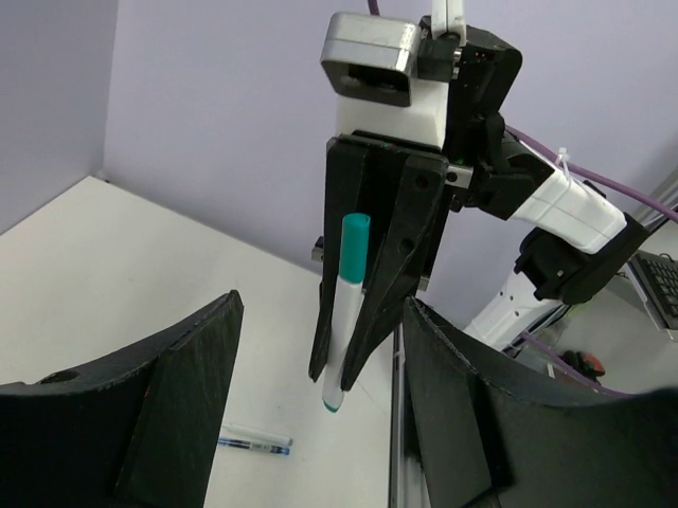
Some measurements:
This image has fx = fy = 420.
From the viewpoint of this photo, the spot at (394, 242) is 8.4 in away.
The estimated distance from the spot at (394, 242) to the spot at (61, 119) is 27.9 in.
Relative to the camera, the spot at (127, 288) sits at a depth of 26.7 in.
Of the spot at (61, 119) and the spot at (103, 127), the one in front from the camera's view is the spot at (61, 119).
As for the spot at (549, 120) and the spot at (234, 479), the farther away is the spot at (549, 120).
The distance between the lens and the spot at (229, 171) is 33.3 in.
